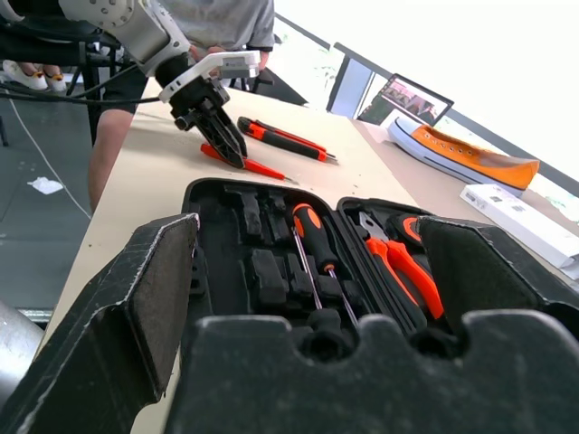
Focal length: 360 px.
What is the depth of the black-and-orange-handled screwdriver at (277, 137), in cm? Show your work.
Physical size ~ 16.0 cm
Endpoints: (238, 123), (336, 160)
Size in pixels = sqrt((336 - 238)**2 + (160 - 123)**2) = 105 px
Distance from the camera = focal length * physical size / size in pixels = 360 * 16.0 / 105 = 54.9 cm
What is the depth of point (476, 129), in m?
0.937
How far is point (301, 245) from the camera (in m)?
0.301
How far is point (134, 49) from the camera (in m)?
0.362
